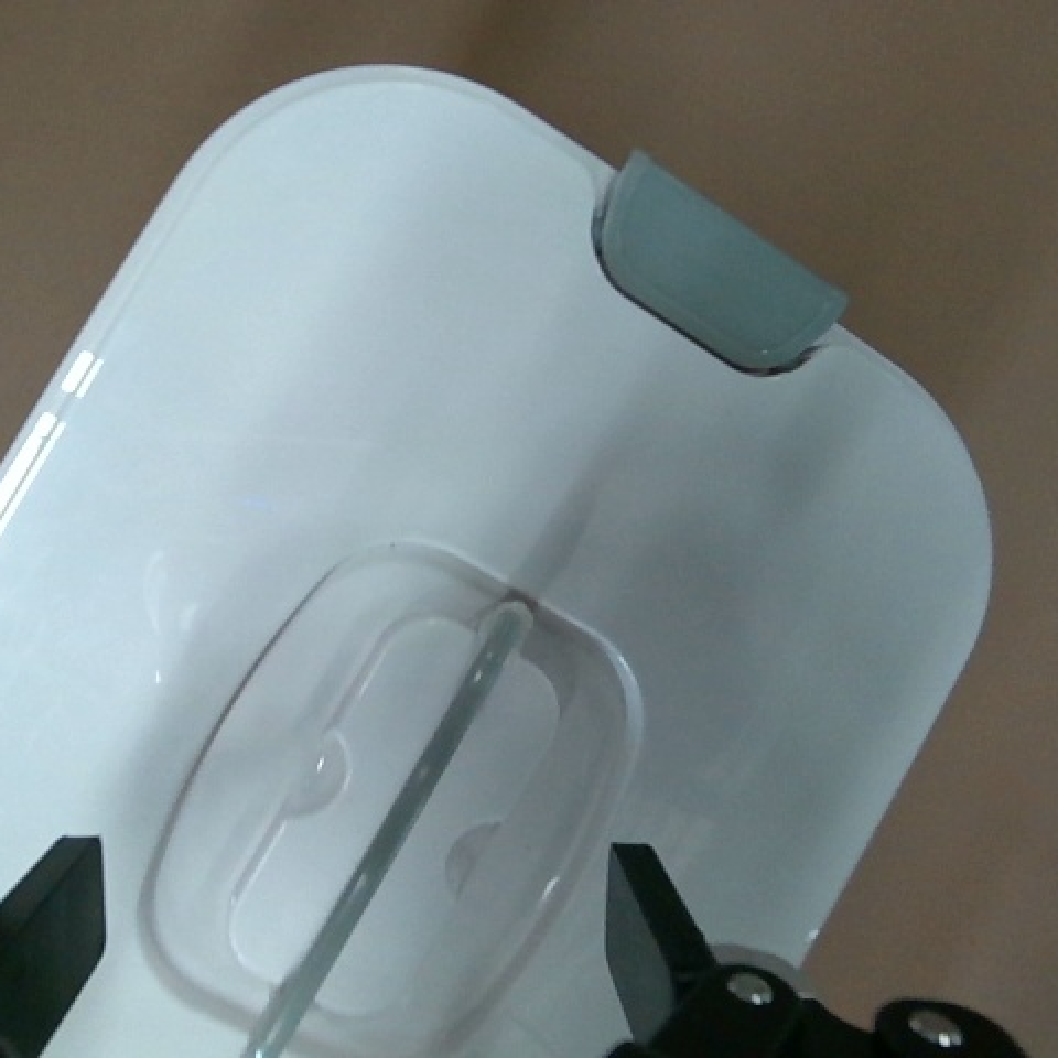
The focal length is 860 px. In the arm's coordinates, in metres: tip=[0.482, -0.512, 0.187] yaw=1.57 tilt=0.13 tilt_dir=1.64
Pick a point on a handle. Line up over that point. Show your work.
Handle: pixel (411, 805)
Where the gripper would land: (345, 774)
Error right in the image: about 0.016 m
Error up in the image: about -0.009 m
Image right, in the arm's axes = (cos(yaw), sin(yaw)) = (cos(1.57), sin(1.57)) = (0.001, 1.000)
Image up, in the arm's axes = (-sin(yaw), cos(yaw)) = (-1.000, 0.001)
Move = error right * image right + error up * image up = 0.016 * (0.001, 1.000) + (-0.009) * (-1.000, 0.001) = (0.009, 0.016) m
New position = tip + move = (0.482, -0.512) + (0.009, 0.016) = (0.491, -0.496) m
Distance to move = sqrt(0.009^2 + 0.016^2) = 0.018 m
Lined up before moving (within 0.02 m)? 0.018 < 0.02, so yes
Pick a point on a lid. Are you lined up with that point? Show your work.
Lid: pixel (364, 397)
Where the gripper would land: (345, 774)
Error right in the image: about 0.007 m
Error up in the image: about 0.093 m
Image right, in the arm's axes = (cos(yaw), sin(yaw)) = (cos(1.57), sin(1.57)) = (0.001, 1.000)
Image up, in the arm's axes = (-sin(yaw), cos(yaw)) = (-1.000, 0.001)
Move = error right * image right + error up * image up = 0.007 * (0.001, 1.000) + 0.093 * (-1.000, 0.001) = (-0.093, 0.007) m
New position = tip + move = (0.482, -0.512) + (-0.093, 0.007) = (0.389, -0.505) m
Distance to move = sqrt((-0.093)^2 + 0.007^2) = 0.093 m
Lined up (within 0.02 m)? 0.093 >= 0.02, so no
